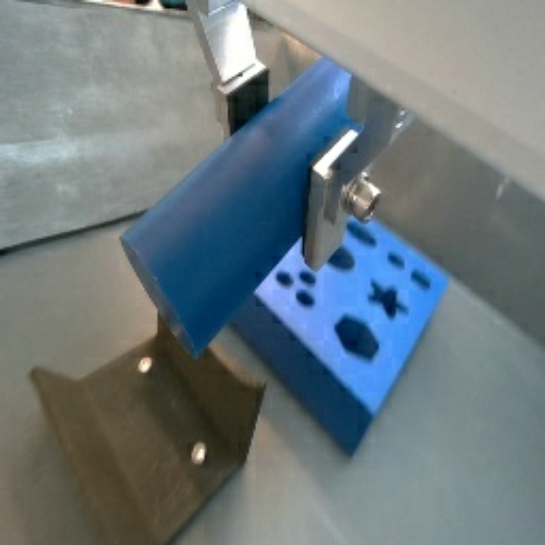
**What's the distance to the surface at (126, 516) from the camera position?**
Close to 7.9 inches.

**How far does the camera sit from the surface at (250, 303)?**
Maybe 12.6 inches.

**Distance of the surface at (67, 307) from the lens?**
I'd say 12.3 inches.

